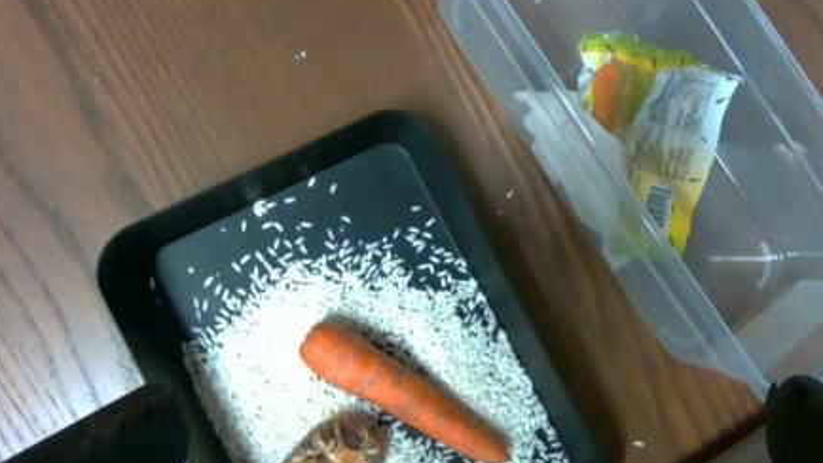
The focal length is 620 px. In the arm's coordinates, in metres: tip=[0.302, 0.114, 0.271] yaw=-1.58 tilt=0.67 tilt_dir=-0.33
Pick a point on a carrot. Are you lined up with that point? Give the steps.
Carrot: at (342, 355)
Spot straight below the gripper: (359, 329)
Error right in the picture ≈ -0.011 m
Error up in the picture ≈ -0.013 m
Picture right, in the arm's axes = (cos(yaw), sin(yaw)) = (cos(-1.58), sin(-1.58)) = (-0.009, -1.000)
Picture up, in the arm's axes = (-sin(yaw), cos(yaw)) = (1.000, -0.009)
Move = error right × picture right + error up × picture up = -0.011 × (-0.009, -1.000) + (-0.013) × (1.000, -0.009) = (-0.013, 0.011) m
Goal = tip + move = (0.302, 0.114) + (-0.013, 0.011) = (0.289, 0.125) m
Length of the move = √((-0.013)² + 0.011²) = 0.017 m
Lined up (within 0.02 m)? 0.017 < 0.02, so yes
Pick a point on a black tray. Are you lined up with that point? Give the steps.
Black tray: at (156, 317)
Spot straight below the gripper: (359, 329)
Error right in the picture ≈ -0.111 m
Error up in the picture ≈ 0.006 m
Picture right, in the arm's axes = (cos(yaw), sin(yaw)) = (cos(-1.58), sin(-1.58)) = (-0.009, -1.000)
Picture up, in the arm's axes = (-sin(yaw), cos(yaw)) = (1.000, -0.009)
Move = error right × picture right + error up × picture up = -0.111 × (-0.009, -1.000) + 0.006 × (1.000, -0.009) = (0.007, 0.111) m
Goal = tip + move = (0.302, 0.114) + (0.007, 0.111) = (0.309, 0.225) m
Length of the move = √(0.007² + 0.111²) = 0.111 m
Lined up (within 0.02 m)? 0.111 ≥ 0.02, so no
